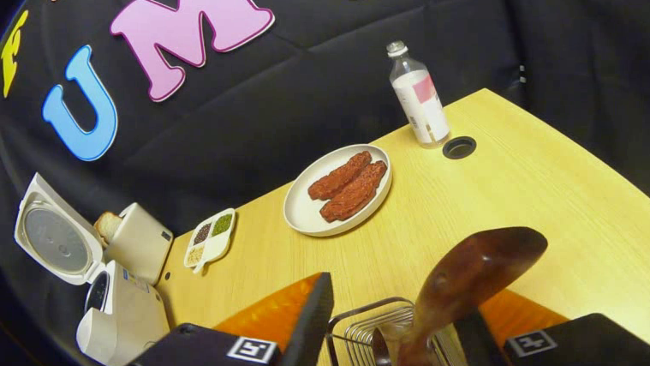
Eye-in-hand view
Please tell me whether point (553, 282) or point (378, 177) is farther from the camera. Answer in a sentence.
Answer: Point (378, 177) is further.
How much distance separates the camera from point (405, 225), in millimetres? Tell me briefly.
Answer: About 327 mm.
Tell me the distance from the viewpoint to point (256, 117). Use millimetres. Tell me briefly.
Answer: Somewhere near 611 mm.
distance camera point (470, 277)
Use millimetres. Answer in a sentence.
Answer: Its depth is about 69 mm.
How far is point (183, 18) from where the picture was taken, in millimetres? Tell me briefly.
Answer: 450 mm or so.
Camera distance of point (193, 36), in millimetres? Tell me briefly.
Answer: Looks like 481 mm.
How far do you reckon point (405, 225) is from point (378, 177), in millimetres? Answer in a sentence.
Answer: It's about 109 mm.
